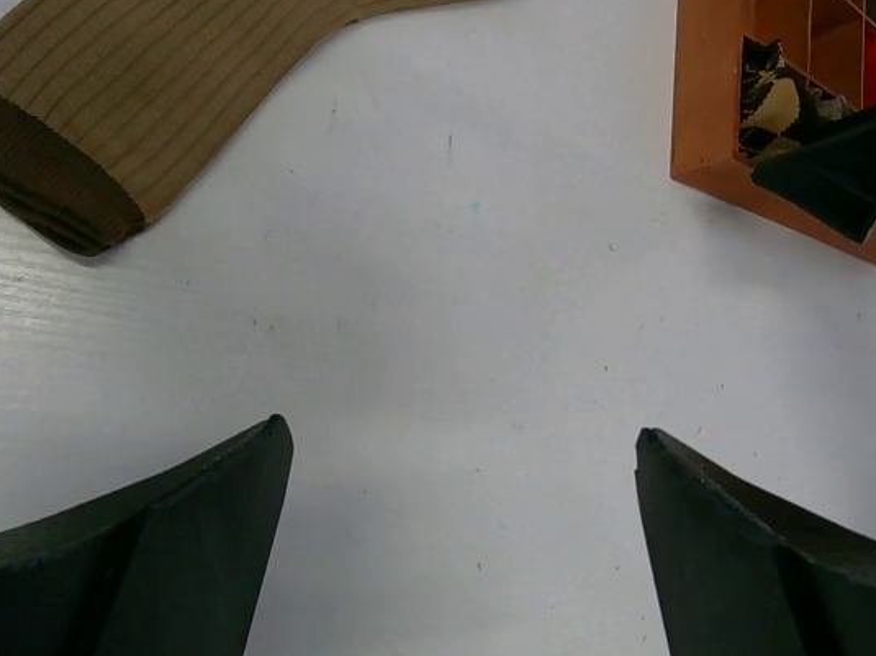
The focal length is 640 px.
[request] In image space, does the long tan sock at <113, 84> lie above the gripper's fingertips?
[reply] yes
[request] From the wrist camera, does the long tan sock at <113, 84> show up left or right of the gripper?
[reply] left
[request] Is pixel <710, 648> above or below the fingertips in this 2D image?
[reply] below
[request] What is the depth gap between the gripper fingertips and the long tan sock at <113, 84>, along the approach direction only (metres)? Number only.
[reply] 0.146
